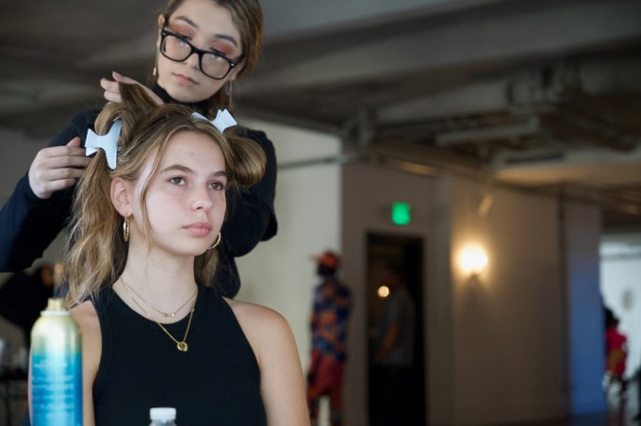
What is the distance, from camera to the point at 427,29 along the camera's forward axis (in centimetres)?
677

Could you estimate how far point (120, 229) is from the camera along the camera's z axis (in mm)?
1602

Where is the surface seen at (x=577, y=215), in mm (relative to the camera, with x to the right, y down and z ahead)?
(3374, 31, 12992)

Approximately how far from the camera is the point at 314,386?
26.6ft

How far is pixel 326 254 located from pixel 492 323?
359 centimetres

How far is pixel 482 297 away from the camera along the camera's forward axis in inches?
428

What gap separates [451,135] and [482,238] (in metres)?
1.99

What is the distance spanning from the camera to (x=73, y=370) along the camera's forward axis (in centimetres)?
105

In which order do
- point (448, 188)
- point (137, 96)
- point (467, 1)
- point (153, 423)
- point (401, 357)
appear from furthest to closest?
1. point (448, 188)
2. point (401, 357)
3. point (467, 1)
4. point (137, 96)
5. point (153, 423)

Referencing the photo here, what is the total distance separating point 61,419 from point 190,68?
890 mm

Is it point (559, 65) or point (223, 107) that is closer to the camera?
point (223, 107)

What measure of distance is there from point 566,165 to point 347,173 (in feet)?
8.76

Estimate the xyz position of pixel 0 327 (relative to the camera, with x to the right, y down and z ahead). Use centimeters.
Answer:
(-285, 102, 882)

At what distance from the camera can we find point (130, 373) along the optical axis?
141 cm

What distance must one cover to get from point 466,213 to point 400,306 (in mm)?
2318

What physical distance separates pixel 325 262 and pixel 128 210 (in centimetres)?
659

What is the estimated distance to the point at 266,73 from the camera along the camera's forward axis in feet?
24.1

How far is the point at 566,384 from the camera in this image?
1254 cm

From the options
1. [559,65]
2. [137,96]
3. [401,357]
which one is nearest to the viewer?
[137,96]

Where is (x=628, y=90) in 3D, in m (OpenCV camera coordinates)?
(2.35, -0.93, 7.56)

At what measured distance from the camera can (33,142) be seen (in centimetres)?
790

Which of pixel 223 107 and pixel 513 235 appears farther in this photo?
pixel 513 235

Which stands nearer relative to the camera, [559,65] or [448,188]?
[559,65]
